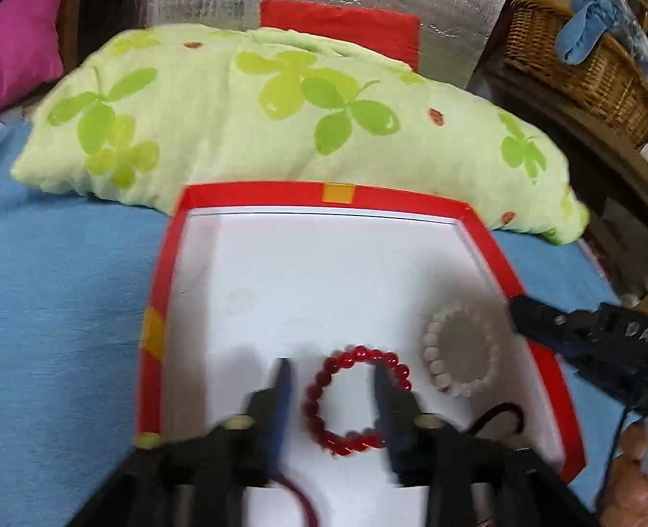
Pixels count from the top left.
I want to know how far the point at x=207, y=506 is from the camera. 4.3 centimeters.
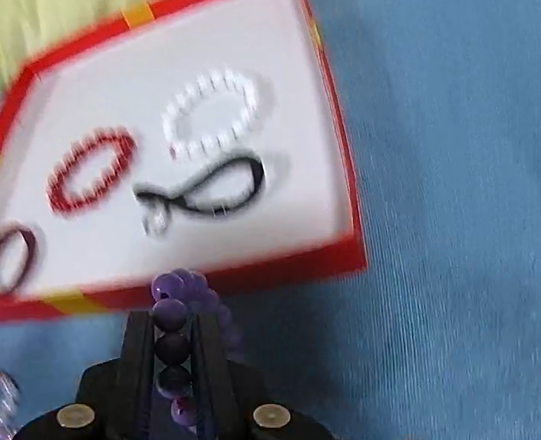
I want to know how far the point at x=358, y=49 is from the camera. 28.8 centimeters.
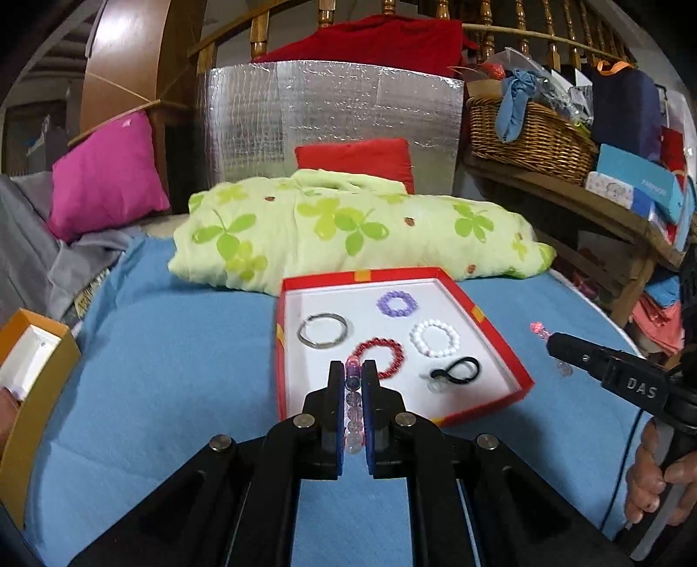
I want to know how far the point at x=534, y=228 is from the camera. 85.7 centimeters.
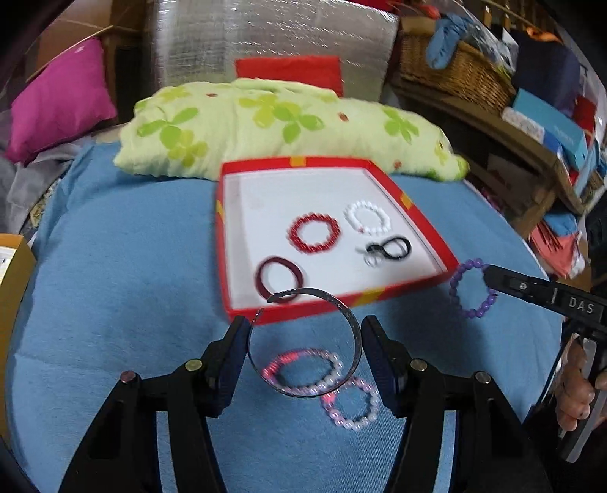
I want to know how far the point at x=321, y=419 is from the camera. 14.9 centimeters.
